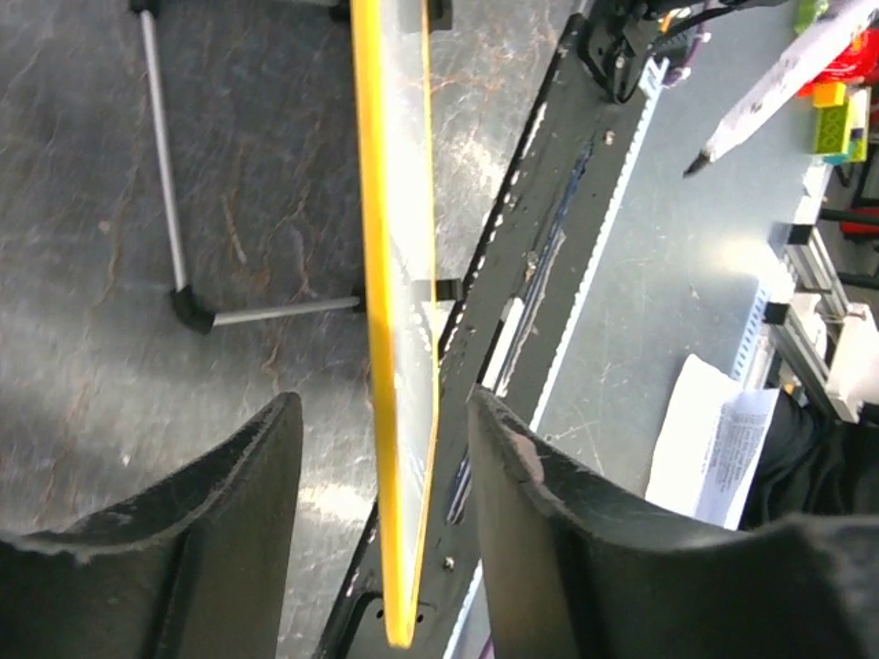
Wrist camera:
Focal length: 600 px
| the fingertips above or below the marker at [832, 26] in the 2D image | Below |
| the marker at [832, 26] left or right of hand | Right |
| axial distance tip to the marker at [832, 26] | 7 cm |
